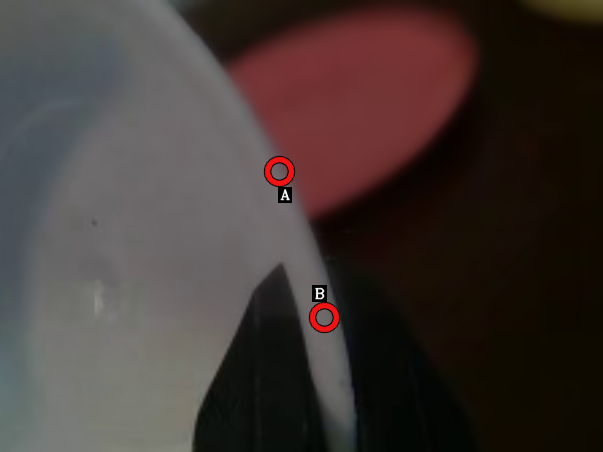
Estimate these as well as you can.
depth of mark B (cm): 7.0
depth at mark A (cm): 6.8
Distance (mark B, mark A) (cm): 1.7
